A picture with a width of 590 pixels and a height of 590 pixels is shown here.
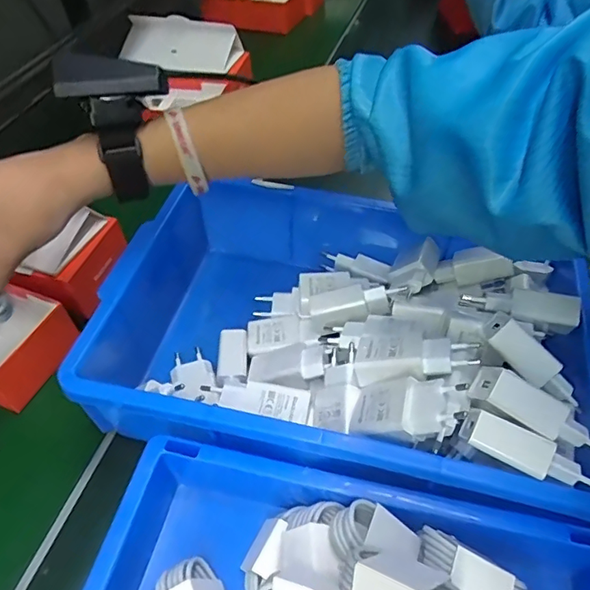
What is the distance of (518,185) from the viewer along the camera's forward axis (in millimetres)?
265

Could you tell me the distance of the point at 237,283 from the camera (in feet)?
1.678

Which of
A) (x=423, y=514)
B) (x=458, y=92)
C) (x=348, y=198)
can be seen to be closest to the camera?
(x=458, y=92)

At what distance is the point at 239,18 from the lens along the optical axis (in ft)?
3.049

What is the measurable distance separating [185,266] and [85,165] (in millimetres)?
173

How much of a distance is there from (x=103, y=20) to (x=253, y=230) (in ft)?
3.368

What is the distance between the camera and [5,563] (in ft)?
1.546

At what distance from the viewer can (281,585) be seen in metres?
0.265

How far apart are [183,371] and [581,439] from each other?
29.6 cm

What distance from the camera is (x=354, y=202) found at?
45.9 cm

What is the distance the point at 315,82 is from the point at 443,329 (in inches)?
8.01

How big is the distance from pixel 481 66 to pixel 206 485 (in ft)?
1.082

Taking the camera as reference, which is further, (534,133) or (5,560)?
(5,560)

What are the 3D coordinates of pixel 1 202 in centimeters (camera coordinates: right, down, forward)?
(-19.0, -5.9, 32.8)

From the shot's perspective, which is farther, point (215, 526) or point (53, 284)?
point (53, 284)

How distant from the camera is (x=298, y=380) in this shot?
0.401 m

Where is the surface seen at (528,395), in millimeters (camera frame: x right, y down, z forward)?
(140, 60, 295)

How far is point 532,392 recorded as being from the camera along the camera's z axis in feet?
0.969

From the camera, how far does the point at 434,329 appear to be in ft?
1.267

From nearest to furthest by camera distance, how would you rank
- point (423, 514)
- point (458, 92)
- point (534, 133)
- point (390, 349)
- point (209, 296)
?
1. point (534, 133)
2. point (458, 92)
3. point (423, 514)
4. point (390, 349)
5. point (209, 296)

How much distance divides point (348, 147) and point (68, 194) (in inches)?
7.66

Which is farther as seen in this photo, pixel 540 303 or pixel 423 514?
pixel 540 303

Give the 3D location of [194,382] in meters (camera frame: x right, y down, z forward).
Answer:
(-0.082, 0.072, 0.413)
